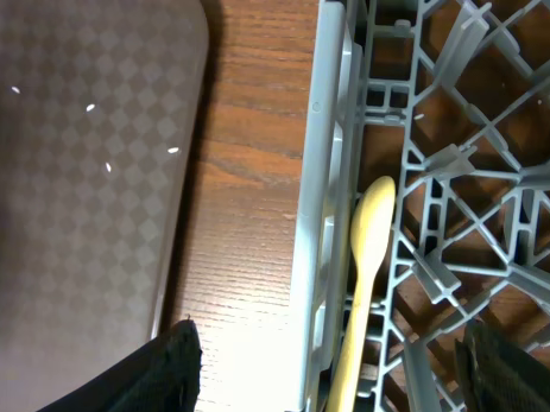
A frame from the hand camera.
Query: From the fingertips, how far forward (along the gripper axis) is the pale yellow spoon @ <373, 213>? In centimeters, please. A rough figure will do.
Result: ~12 cm
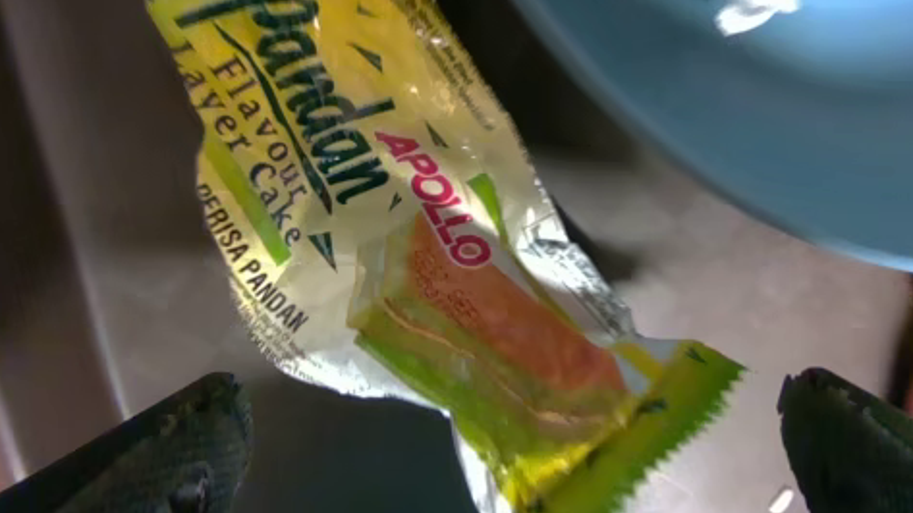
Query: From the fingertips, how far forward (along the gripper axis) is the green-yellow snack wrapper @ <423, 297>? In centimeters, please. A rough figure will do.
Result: ~2 cm
